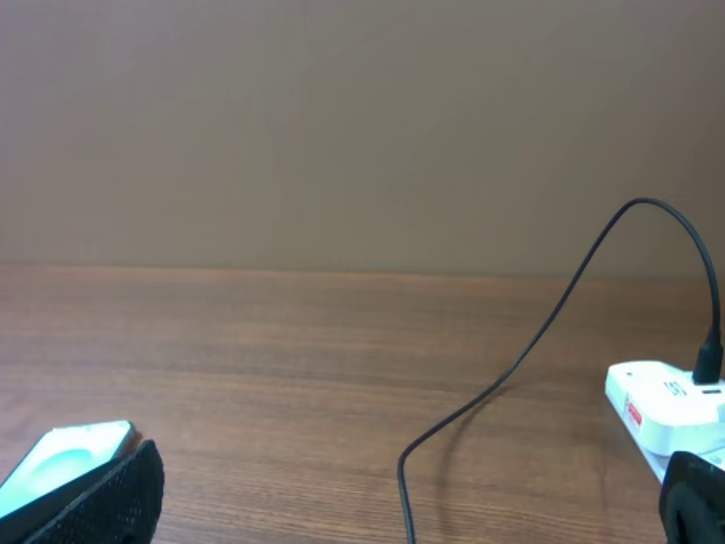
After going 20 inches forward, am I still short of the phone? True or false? False.
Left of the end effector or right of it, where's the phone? Left.
